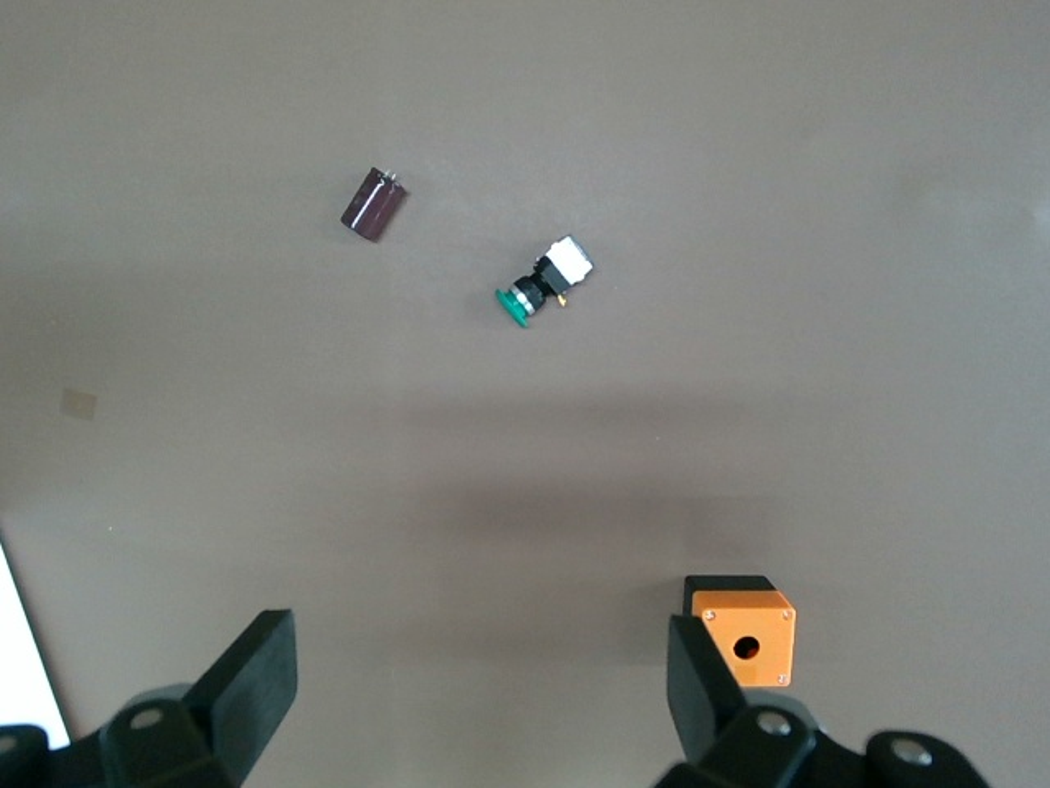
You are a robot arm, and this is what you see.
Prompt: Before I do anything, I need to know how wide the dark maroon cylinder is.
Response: Approximately 31 millimeters.

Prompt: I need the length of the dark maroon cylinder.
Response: Approximately 54 millimeters.

